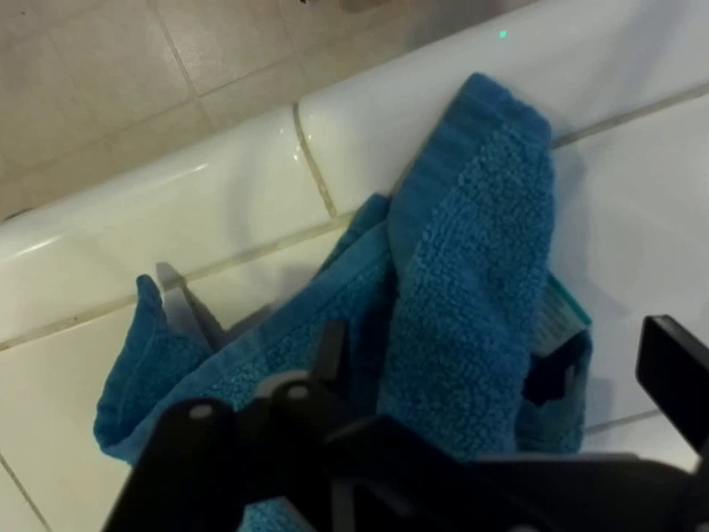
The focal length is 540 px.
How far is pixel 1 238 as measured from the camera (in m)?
0.213

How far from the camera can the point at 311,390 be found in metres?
0.117

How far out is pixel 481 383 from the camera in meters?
0.151

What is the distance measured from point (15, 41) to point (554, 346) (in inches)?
54.98

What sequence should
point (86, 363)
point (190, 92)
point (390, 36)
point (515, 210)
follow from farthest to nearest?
point (190, 92)
point (390, 36)
point (86, 363)
point (515, 210)

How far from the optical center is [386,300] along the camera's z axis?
0.173m

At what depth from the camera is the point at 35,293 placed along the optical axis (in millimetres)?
217

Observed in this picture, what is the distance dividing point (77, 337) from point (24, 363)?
0.029m

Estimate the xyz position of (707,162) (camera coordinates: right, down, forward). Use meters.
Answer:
(0.110, -0.032, 0.161)

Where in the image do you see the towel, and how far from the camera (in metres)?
[471,296], 0.156 metres

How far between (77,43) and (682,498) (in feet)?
4.516

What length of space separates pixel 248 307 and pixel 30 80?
4.244 ft

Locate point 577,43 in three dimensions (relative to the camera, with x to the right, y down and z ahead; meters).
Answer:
(0.066, -0.066, 0.157)

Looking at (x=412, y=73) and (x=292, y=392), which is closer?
(x=292, y=392)

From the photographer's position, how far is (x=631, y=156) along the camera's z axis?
6.48 inches

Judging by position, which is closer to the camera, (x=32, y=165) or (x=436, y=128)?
(x=436, y=128)

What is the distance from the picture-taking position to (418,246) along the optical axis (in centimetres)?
15.8

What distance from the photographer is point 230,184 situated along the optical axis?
0.623 ft
